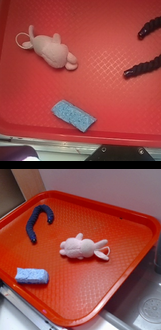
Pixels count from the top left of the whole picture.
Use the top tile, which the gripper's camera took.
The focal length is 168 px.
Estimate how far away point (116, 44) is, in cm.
30.4
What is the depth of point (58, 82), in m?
0.299
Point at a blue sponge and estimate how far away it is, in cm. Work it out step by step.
Pixel: (72, 114)
Endpoints: (55, 104), (90, 125)
Span in pixels = √((90 - 55)² + (125 - 104)²) = 41 px
Real span ≈ 6.8 cm
Distance from the camera = focal length · real span / span in pixels = 168 · 6.8 / 41 = 27.9 cm
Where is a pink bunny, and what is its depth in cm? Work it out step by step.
Pixel: (52, 51)
Endpoints: (28, 33), (77, 64)
Span in pixels = √((77 - 28)² + (64 - 33)²) = 58 px
Real span ≈ 9.8 cm
Distance from the camera = focal length · real span / span in pixels = 168 · 9.8 / 58 = 28.4 cm
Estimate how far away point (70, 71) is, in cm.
30.1
